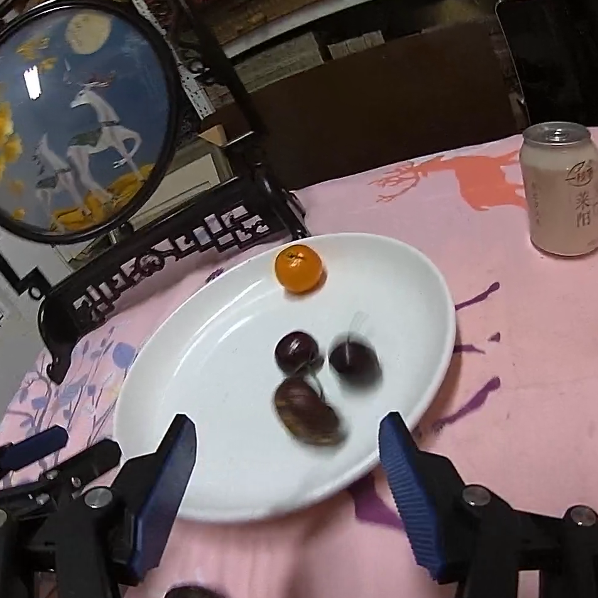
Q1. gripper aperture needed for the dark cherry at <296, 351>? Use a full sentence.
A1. The real-world width of the dark cherry at <296, 351> is close to 2.9 cm.

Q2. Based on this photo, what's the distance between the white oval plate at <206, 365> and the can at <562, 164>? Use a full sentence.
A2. The distance separating the white oval plate at <206, 365> and the can at <562, 164> is roughly 30.9 cm.

